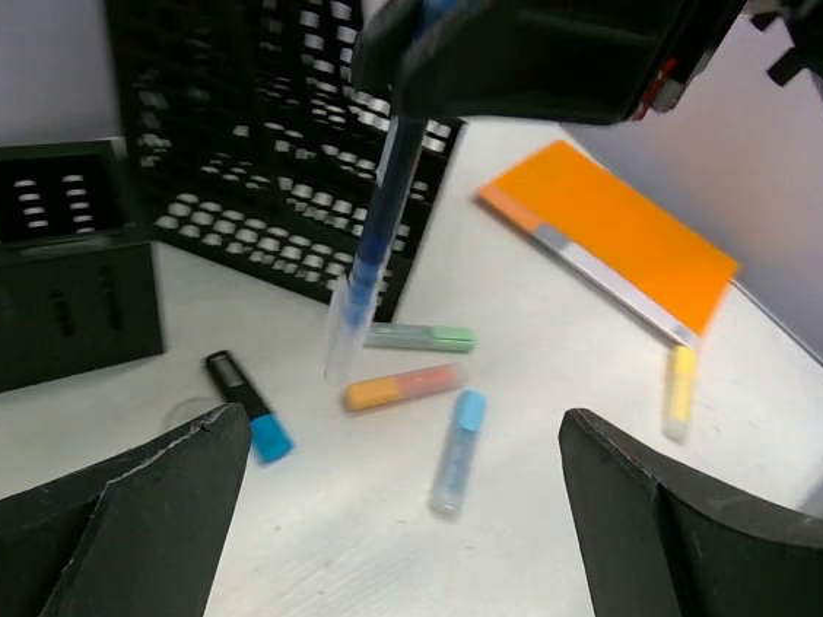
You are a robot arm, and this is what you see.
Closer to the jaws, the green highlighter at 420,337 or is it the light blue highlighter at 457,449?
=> light blue highlighter
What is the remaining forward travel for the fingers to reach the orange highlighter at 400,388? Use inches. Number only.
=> 8.3
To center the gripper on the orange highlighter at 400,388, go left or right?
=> left
